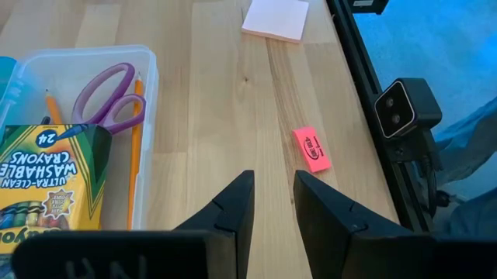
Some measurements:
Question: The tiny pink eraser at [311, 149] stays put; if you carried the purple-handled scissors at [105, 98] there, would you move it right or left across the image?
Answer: Right.

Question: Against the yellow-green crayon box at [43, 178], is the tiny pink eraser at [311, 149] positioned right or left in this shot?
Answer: Right.

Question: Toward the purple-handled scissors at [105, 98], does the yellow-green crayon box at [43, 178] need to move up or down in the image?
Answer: Up.

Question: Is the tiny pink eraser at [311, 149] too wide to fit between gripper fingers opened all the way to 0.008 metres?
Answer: Yes.

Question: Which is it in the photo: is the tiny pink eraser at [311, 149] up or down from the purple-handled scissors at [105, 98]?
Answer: Down.

